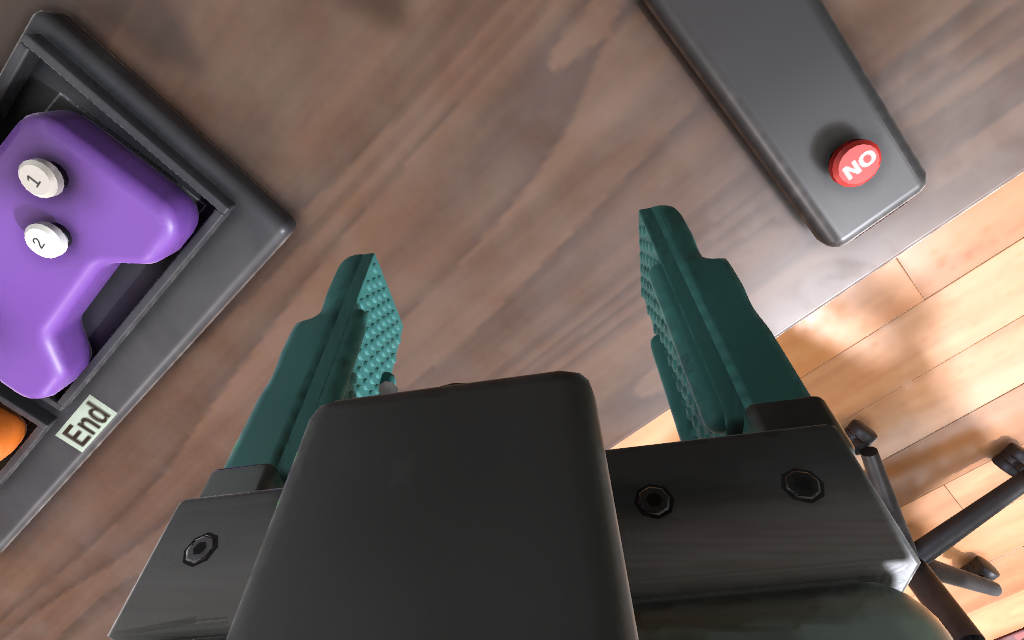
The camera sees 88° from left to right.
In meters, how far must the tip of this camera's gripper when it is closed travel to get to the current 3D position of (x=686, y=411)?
0.066

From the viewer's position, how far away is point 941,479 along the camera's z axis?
1092 mm

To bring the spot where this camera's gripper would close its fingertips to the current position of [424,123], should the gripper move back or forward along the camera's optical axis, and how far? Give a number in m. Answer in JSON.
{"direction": "forward", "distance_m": 0.072}

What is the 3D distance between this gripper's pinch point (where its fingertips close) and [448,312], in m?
0.117

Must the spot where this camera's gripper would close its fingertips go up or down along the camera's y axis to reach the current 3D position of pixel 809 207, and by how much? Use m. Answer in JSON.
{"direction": "up", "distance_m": 0.033}

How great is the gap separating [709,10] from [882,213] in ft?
0.366

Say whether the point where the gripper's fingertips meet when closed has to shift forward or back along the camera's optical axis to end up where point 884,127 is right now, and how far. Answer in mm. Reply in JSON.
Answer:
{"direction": "forward", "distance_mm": 50}

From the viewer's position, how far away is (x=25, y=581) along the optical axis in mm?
372

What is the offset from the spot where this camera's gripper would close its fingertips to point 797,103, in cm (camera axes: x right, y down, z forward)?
(11.0, -6.9, 4.7)

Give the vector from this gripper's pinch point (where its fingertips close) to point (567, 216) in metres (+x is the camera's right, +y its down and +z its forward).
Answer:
(0.026, -0.033, 0.088)

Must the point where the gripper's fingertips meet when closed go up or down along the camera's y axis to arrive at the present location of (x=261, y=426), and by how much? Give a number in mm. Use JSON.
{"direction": "down", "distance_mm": 35}

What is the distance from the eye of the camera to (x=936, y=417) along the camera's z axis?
1.027 metres

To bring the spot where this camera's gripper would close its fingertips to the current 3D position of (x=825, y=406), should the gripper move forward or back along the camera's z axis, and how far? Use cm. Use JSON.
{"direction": "back", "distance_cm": 7.5}

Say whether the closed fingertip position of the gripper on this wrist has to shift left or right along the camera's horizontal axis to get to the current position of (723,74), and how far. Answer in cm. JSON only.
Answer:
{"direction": "right", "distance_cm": 8.0}

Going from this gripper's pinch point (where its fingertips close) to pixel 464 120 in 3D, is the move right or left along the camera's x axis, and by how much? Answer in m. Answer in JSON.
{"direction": "left", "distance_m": 0.020}

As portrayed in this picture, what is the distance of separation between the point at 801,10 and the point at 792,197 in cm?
7.0

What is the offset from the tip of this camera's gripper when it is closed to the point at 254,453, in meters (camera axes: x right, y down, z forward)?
(-0.047, 0.039, -0.060)

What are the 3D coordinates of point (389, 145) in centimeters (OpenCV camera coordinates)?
(-5.4, -7.7, 23.4)

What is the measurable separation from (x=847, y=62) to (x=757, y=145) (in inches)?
1.57

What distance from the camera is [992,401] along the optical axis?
3.301 feet
